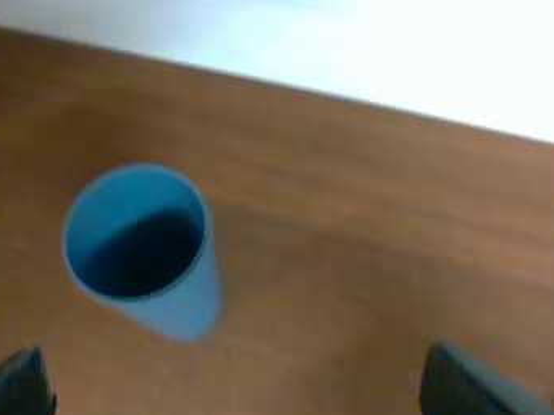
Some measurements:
Input: How far does the spot at (277, 197) lie from the point of view of this shot?
Output: 511 mm, roughly.
Input: Give me the depth of the spot at (454, 196).
Output: Its depth is about 508 mm.
Input: Work out whether the spot at (63, 347) or the spot at (180, 97) is the more distant one.
Output: The more distant is the spot at (180, 97).
Input: Estimate the camera's range to the spot at (377, 5).
Output: Roughly 441 mm from the viewpoint.
